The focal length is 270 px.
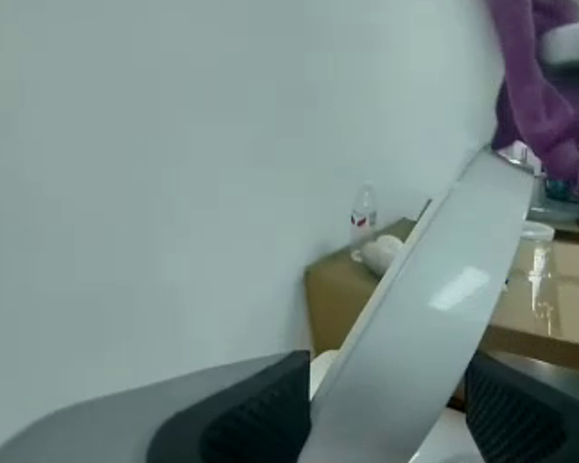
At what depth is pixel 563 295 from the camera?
1.167 ft

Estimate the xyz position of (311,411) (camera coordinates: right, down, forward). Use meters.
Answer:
(0.004, 0.061, 0.084)

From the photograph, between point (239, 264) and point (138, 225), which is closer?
point (138, 225)

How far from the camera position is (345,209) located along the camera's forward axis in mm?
804

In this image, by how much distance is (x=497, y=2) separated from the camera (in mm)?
87

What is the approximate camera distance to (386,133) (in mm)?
878

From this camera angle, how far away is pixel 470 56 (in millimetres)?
1347

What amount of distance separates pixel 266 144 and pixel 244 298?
1.134 ft

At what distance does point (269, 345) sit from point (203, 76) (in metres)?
0.616

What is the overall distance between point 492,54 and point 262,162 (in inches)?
102.51

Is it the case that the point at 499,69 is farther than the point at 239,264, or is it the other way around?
the point at 499,69

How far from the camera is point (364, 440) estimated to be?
0.076 meters

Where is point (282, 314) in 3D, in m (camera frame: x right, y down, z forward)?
(-0.024, 0.214, 0.708)

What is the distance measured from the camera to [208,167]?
0.541 meters

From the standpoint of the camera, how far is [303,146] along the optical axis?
67.1 centimetres

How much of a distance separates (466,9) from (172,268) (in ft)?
7.069

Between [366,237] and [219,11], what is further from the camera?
[366,237]
